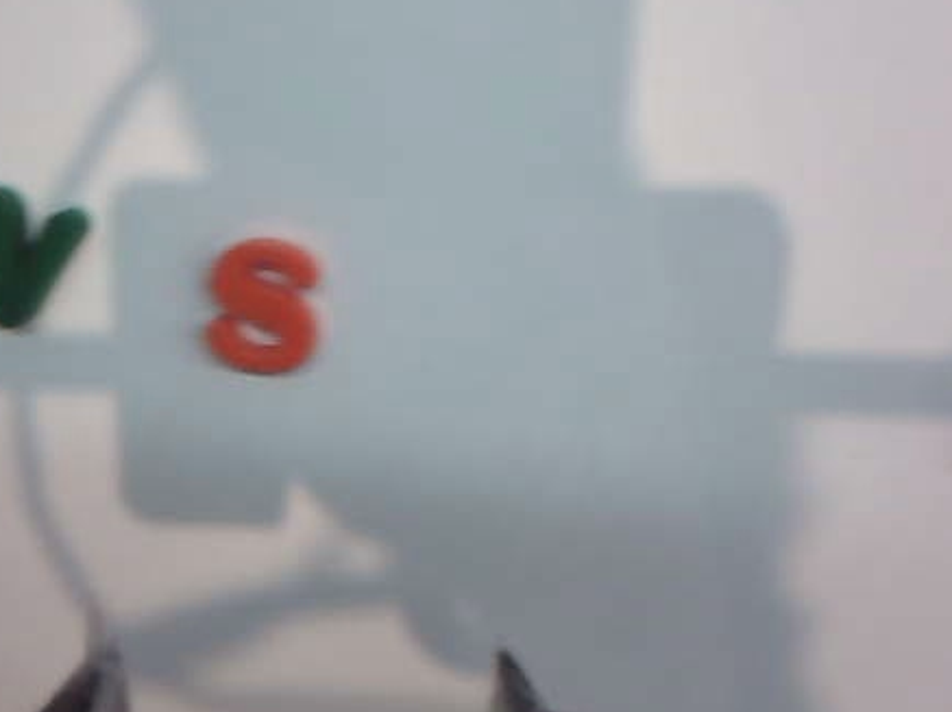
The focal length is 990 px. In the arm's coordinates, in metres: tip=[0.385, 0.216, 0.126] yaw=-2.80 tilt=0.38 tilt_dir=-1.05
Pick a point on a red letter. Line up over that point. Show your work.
Red letter: at (258, 301)
Going straight down, the gripper lands at: (391, 403)
Error right in the image ≈ -0.023 m
Error up in the image ≈ 0.019 m
Image right, in the arm's axes = (cos(yaw), sin(yaw)) = (cos(-2.80), sin(-2.80)) = (-0.942, -0.335)
Image up, in the arm's axes = (-sin(yaw), cos(yaw)) = (0.335, -0.942)
Move = error right × image right + error up × image up = -0.023 × (-0.942, -0.335) + 0.019 × (0.335, -0.942) = (0.028, -0.010) m
Goal = tip + move = (0.385, 0.216) + (0.028, -0.010) = (0.413, 0.206) m
Distance to move = √(0.028² + (-0.010)²) = 0.030 m
Already lined up (within 0.02 m)? 0.030 ≥ 0.02, so no
